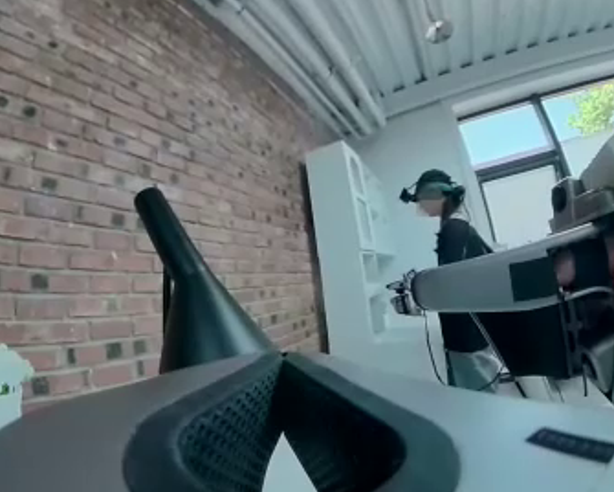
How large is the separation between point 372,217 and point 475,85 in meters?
1.865

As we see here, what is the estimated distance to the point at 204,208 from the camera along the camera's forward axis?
953 mm

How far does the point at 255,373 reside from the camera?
0.097m

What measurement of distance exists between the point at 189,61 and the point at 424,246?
2279mm

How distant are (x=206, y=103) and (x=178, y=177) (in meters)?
0.406

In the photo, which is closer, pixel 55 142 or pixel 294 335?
pixel 55 142

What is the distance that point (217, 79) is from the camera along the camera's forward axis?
3.647ft

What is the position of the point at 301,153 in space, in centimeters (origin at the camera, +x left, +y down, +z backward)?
(3.1, -61.9, -178.2)

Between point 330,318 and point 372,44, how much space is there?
6.991ft

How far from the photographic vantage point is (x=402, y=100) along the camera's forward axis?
2.575 metres

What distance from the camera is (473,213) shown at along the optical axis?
2303 millimetres

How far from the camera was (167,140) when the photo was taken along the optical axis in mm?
835

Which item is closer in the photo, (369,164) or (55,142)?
(55,142)

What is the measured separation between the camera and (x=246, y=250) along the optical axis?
1.133 metres

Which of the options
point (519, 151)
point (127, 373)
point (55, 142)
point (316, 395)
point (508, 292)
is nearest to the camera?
point (316, 395)

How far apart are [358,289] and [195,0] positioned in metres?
1.746

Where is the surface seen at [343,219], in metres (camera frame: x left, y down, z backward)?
(-0.203, -0.145, -1.521)

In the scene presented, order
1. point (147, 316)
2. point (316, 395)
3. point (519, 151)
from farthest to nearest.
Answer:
1. point (519, 151)
2. point (147, 316)
3. point (316, 395)

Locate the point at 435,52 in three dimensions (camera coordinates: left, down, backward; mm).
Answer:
(-1223, -1728, -2087)

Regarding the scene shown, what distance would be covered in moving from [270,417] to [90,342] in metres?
0.698

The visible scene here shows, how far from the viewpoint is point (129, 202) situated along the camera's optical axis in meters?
0.689

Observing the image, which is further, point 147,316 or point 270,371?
point 147,316

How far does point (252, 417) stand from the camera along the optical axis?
0.089 meters
